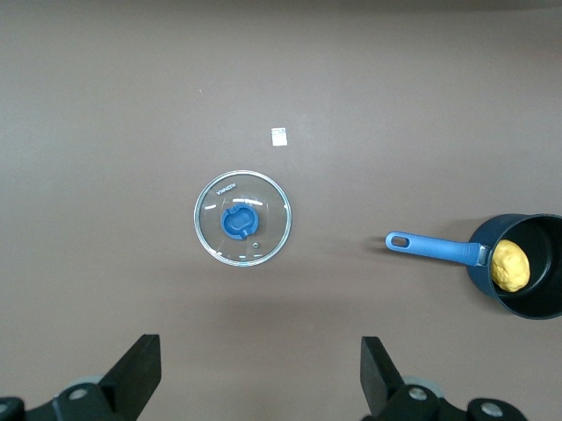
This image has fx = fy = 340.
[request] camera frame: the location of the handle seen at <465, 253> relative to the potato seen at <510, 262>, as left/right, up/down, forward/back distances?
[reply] Left 0.091 meters, up 0.018 meters, back 0.030 meters
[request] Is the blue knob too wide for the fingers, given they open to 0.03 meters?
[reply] Yes
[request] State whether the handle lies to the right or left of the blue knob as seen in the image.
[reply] Right
